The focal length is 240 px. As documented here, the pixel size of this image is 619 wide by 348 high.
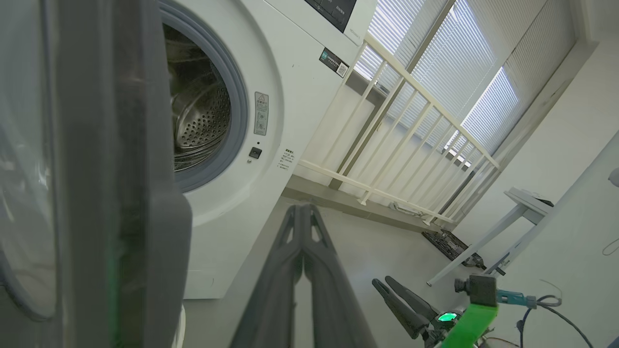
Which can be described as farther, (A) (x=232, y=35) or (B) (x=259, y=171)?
(B) (x=259, y=171)

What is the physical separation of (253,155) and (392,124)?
1.35 metres

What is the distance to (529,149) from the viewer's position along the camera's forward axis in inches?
86.87

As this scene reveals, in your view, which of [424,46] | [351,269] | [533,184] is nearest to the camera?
[351,269]

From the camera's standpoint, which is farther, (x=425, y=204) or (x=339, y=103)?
(x=425, y=204)

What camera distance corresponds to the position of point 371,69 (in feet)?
4.52

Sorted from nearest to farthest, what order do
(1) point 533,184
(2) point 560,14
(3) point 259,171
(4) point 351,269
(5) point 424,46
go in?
(3) point 259,171, (4) point 351,269, (5) point 424,46, (2) point 560,14, (1) point 533,184

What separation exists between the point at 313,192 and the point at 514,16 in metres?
1.81

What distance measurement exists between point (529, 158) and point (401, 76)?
1805 millimetres

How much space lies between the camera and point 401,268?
1.46m

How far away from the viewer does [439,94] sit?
1.62 meters

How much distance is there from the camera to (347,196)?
187.6 cm

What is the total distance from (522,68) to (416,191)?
1272 millimetres

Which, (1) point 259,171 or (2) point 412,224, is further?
(2) point 412,224

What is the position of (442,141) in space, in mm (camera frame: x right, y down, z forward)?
(1064, -224, 1880)

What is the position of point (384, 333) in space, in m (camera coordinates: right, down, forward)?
(0.278, 0.602, 0.866)

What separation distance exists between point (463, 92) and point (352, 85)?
90.3cm

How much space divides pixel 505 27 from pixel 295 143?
194.7 centimetres

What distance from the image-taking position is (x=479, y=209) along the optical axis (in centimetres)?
245.8

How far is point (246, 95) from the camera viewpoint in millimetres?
416

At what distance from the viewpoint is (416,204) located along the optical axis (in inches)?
85.96

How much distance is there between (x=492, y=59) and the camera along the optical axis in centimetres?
164.1

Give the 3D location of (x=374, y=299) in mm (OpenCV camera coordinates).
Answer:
(287, 564, 1031)
